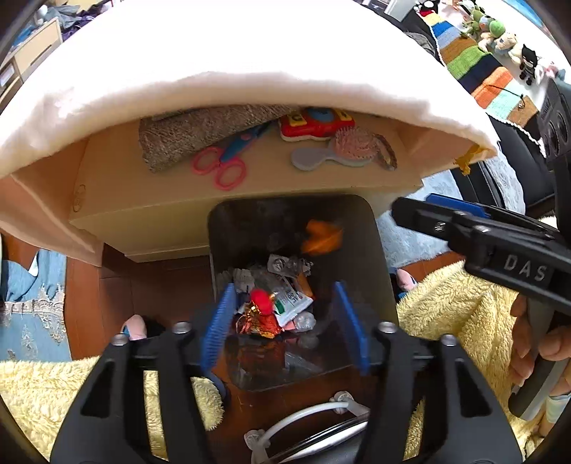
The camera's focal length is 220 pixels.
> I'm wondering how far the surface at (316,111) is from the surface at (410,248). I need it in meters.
0.463 m
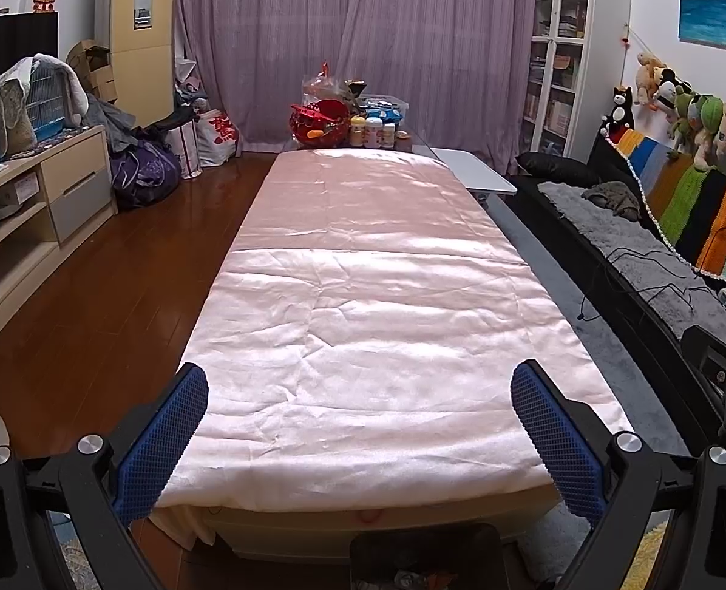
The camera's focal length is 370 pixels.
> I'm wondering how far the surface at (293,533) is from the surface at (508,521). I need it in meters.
0.313 m
